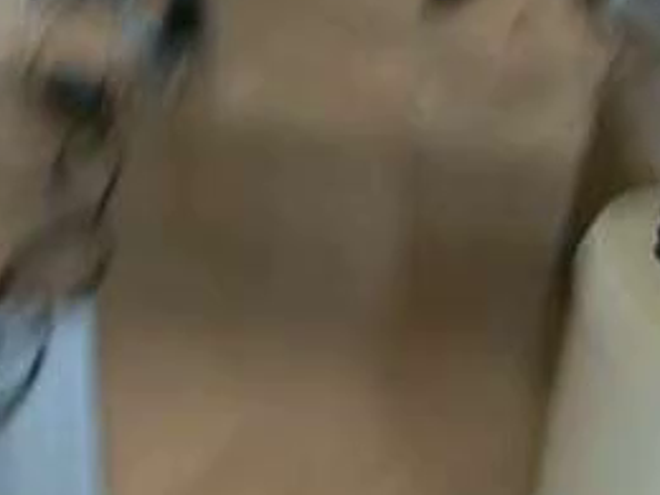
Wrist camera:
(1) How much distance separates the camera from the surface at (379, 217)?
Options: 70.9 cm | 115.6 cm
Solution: 115.6 cm
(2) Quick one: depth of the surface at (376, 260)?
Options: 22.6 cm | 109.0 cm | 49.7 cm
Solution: 109.0 cm
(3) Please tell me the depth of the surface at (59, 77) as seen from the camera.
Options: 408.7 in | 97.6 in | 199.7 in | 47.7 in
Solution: 47.7 in
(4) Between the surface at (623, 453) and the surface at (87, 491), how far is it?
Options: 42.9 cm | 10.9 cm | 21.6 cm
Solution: 42.9 cm
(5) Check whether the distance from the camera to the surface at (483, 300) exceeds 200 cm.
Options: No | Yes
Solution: No
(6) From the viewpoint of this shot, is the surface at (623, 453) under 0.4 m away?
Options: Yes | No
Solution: No
